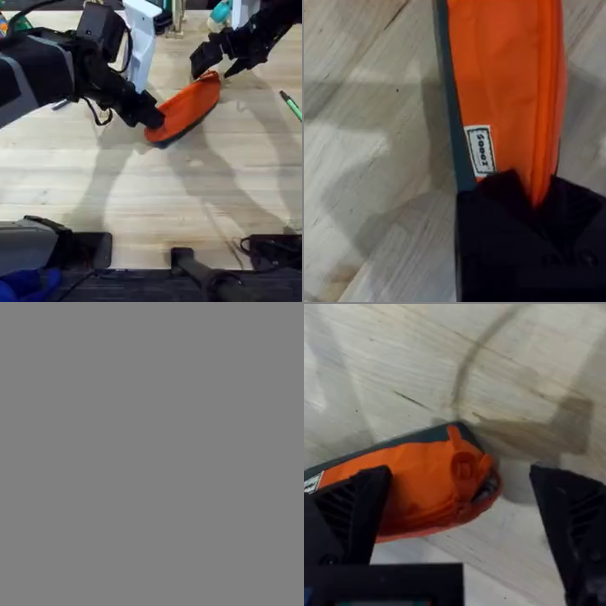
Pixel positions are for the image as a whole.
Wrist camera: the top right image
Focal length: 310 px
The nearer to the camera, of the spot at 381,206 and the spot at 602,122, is the spot at 381,206.
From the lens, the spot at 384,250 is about 10 inches away.
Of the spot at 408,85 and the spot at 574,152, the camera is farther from the spot at 574,152.
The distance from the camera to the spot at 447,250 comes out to 10 inches.
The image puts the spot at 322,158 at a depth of 9 inches.
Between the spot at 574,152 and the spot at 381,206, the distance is 7 inches.
